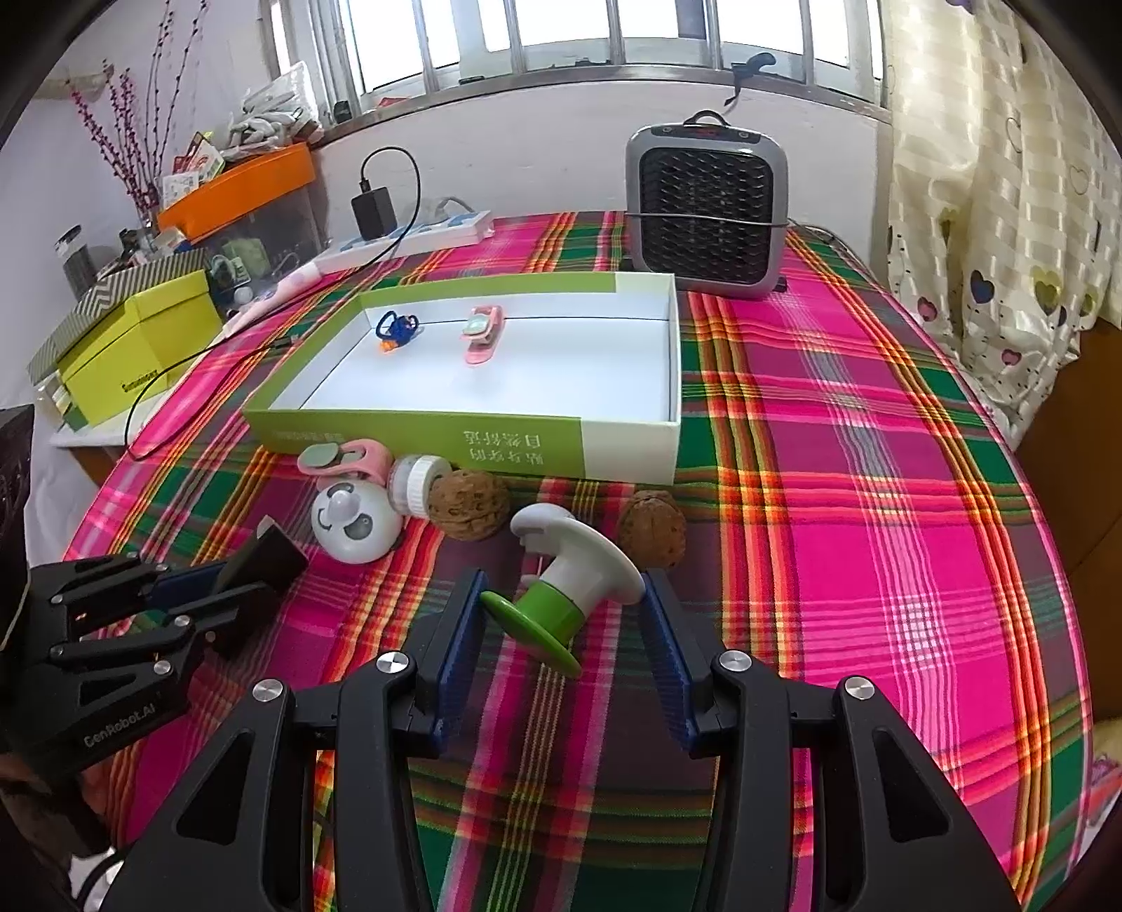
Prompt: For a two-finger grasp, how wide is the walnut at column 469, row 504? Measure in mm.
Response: 31 millimeters

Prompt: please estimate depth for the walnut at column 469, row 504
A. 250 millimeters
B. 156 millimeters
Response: B

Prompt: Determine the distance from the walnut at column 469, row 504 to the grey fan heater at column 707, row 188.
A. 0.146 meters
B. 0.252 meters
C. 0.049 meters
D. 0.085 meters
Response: B

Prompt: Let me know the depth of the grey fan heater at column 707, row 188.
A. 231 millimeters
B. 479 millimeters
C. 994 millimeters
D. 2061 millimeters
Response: A

